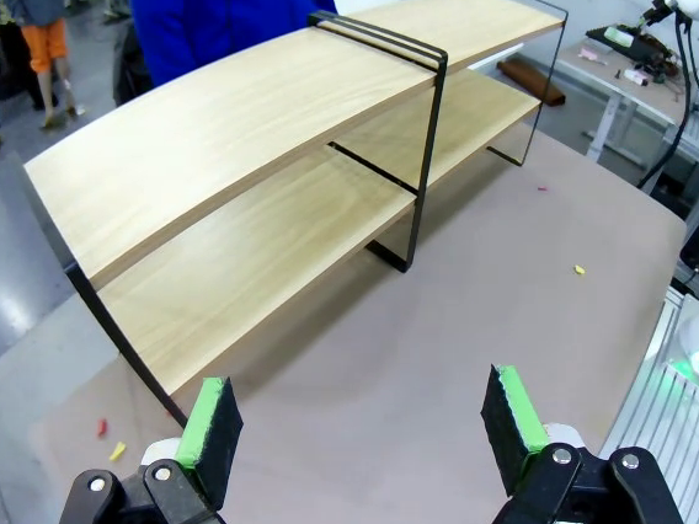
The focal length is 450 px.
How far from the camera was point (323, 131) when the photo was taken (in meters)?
0.37

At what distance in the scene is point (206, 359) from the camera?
42.5 centimetres

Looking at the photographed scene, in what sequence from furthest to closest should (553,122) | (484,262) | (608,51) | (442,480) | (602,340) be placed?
(553,122)
(608,51)
(484,262)
(602,340)
(442,480)

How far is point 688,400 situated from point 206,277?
0.92 meters

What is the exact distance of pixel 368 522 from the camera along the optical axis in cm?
46.5

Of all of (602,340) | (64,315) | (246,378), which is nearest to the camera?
(246,378)

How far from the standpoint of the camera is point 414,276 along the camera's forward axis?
706 millimetres

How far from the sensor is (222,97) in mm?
406

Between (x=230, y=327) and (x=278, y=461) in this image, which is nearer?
(x=230, y=327)

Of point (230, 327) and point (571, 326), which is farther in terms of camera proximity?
point (571, 326)

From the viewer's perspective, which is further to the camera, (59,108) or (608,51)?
(59,108)

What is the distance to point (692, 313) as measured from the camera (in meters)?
0.81

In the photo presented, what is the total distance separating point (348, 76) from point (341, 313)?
0.34 m

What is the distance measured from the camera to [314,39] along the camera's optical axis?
50.1 cm

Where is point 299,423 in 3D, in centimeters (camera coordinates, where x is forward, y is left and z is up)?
(54.4, 6.4, -20.6)

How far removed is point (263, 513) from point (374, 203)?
0.41m

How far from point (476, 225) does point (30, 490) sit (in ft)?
5.16

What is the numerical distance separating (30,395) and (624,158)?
3188mm

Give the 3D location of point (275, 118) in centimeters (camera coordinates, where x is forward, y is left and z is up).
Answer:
(38.2, 6.7, 12.8)

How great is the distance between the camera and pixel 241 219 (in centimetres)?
55.5

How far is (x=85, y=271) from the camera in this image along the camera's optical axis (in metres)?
0.27

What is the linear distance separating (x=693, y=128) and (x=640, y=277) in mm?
1327

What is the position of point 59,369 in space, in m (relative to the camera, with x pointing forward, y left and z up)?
(1.377, 1.073, -0.390)
